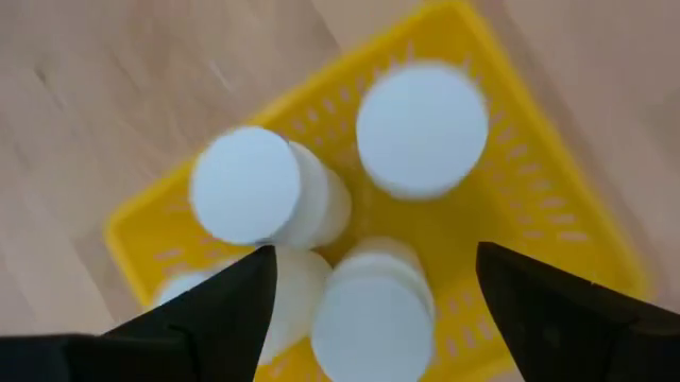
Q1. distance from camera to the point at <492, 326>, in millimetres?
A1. That's 164 millimetres.

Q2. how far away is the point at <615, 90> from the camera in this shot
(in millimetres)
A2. About 154 millimetres.

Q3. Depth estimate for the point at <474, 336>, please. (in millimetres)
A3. 165 millimetres from the camera.

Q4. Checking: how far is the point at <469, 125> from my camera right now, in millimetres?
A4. 93 millimetres or so.

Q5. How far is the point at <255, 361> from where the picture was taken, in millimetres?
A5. That's 87 millimetres.

